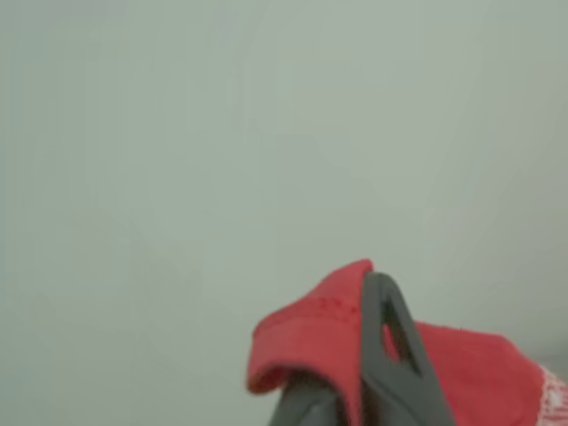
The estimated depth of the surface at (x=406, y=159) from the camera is 68.6 cm.
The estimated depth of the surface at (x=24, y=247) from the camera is 49.0 cm.
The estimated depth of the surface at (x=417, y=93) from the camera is 66.8 cm.
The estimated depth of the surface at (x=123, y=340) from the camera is 55.5 cm.
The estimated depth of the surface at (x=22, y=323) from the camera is 50.3 cm.
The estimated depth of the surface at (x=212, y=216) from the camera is 57.2 cm.
